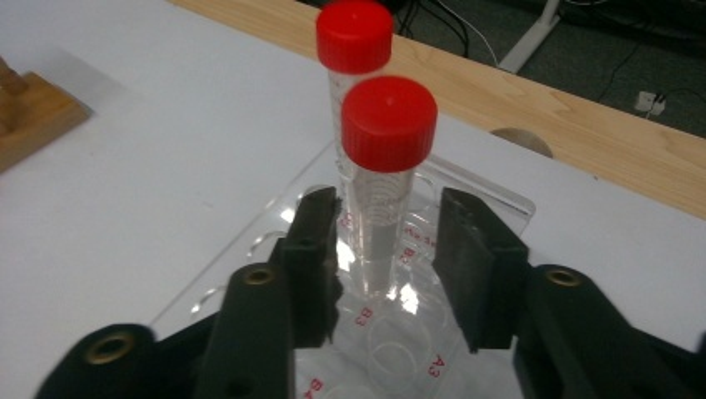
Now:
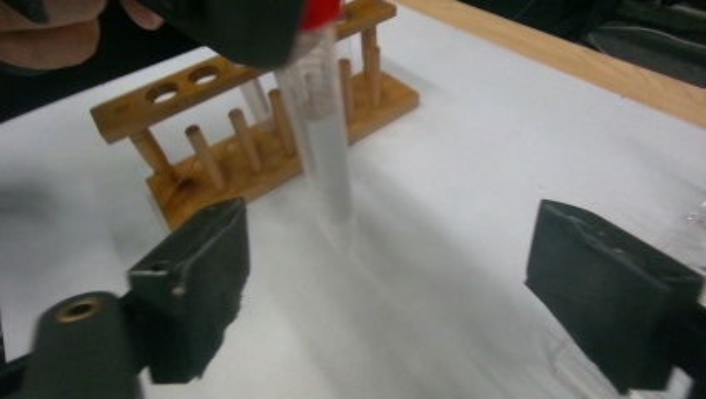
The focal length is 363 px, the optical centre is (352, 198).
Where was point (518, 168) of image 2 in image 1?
[187, 184]
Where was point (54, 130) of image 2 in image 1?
out of view
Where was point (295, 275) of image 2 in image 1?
out of view
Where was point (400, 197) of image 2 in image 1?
[18, 257]
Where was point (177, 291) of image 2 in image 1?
on the gripper
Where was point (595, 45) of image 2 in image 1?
out of view
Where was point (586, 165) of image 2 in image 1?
[269, 164]
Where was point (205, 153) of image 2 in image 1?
out of view
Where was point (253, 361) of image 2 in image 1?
out of view
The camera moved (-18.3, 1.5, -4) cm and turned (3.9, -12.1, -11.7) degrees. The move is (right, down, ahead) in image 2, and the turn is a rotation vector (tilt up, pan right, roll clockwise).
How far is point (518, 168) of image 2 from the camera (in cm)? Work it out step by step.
Match in image 1: (187, 184)
Lens distortion: small
Corrected for the turn = (187, 184) rotated by (-3.9, 12.1, 11.7) degrees = (276, 185)
Shift in x = 276 − 518 = -242 px
Pixels from centre = 276 − 352 = -76 px
Depth = (focal length × move right − pixels from centre × move ahead) / shift = (363 × (-18.3) − (-76) × (-4)) / (-242) = (-6642.9 − 304) / (-242) = -6946.9 / (-242) = 28.7 cm
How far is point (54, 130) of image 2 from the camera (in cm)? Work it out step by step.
Match in image 1: out of view, so can't triangulate
Depth by eye ≈ 36.9 cm
